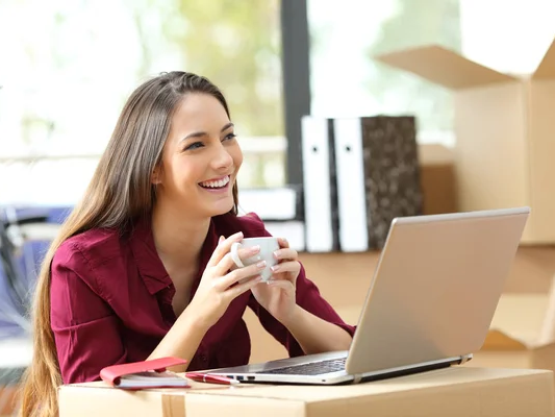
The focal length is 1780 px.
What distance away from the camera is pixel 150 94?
2733 mm

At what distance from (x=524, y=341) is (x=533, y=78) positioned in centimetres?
85

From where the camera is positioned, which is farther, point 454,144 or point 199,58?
point 199,58

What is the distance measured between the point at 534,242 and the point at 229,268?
1871 mm

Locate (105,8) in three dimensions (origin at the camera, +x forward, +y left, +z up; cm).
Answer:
(631, 61, 71)

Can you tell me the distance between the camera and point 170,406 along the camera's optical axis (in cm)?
190

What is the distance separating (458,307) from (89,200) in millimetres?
813

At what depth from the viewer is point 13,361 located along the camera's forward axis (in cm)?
517

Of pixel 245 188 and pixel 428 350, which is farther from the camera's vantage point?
pixel 245 188

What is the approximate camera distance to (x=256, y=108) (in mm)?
7938

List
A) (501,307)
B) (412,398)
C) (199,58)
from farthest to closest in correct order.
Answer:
1. (199,58)
2. (501,307)
3. (412,398)

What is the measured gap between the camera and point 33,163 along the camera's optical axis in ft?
17.2

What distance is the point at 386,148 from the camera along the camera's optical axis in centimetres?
448

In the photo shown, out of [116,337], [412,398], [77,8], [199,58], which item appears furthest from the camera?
[199,58]

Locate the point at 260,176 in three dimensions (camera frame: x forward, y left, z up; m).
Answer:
(6.95, 0.07, 0.12)

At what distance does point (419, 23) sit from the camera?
667 centimetres

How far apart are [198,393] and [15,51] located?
14.4 ft

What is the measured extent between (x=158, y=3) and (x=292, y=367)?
5.27 m

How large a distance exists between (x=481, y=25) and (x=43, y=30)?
6.37ft

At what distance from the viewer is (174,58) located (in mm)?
7531

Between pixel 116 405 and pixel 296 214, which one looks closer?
pixel 116 405

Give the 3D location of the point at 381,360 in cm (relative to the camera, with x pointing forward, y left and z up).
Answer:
(201, -12, -17)

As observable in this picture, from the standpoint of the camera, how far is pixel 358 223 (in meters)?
4.44
